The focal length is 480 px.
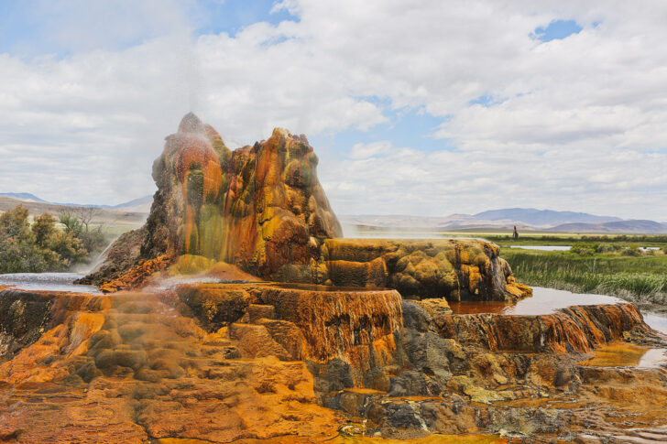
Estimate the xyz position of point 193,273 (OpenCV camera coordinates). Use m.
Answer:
(-3.93, 1.44, 13.63)

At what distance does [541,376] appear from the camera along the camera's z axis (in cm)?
982

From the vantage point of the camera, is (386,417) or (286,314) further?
(286,314)

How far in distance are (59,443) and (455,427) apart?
5.81 meters

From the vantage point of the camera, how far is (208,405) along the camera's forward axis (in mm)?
7719

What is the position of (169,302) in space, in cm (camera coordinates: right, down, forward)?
(-362, 179, 1073)

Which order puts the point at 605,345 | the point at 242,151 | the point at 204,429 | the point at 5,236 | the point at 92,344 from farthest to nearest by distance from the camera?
the point at 5,236
the point at 242,151
the point at 605,345
the point at 92,344
the point at 204,429

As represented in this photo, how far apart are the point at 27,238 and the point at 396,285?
19.7 m

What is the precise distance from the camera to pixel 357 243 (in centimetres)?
1369

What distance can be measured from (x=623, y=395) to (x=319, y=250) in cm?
802

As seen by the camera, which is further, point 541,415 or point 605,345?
point 605,345

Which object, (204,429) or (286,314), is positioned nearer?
(204,429)

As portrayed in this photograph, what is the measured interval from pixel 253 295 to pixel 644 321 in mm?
12484

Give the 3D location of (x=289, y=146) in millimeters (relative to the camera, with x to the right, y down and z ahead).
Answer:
(-1320, -2306, 14688)

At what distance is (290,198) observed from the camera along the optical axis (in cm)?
1419

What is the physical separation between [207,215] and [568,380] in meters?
10.4

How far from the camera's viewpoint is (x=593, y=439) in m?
7.10

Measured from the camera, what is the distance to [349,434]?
24.3 ft

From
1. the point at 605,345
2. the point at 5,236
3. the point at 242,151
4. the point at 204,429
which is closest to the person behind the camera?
the point at 204,429

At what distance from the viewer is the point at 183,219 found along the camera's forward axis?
14461 millimetres

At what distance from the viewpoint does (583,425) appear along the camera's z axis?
301 inches

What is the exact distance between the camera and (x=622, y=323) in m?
13.2

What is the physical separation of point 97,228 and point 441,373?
1099 inches
